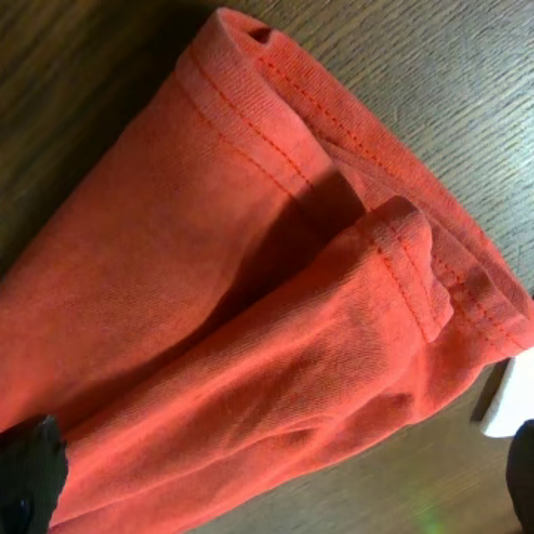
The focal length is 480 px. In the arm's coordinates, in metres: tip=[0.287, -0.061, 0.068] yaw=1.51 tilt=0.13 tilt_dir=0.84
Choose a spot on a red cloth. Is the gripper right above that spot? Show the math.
Red cloth: at (258, 298)
Spot straight below the gripper: (268, 299)
Error right in the image ~ -0.003 m
Error up in the image ~ -0.004 m
Image right, in the arm's axes = (cos(yaw), sin(yaw)) = (cos(1.51), sin(1.51)) = (0.061, 0.998)
Image up, in the arm's axes = (-sin(yaw), cos(yaw)) = (-0.998, 0.061)
Move = error right * image right + error up * image up = -0.003 * (0.061, 0.998) + (-0.004) * (-0.998, 0.061) = (0.004, -0.003) m
Target = tip + move = (0.287, -0.061) + (0.004, -0.003) = (0.291, -0.064) m
Distance to move = sqrt(0.004**2 + (-0.003)**2) = 0.005 m
Lined up (within 0.02 m)? 0.005 < 0.02, so yes
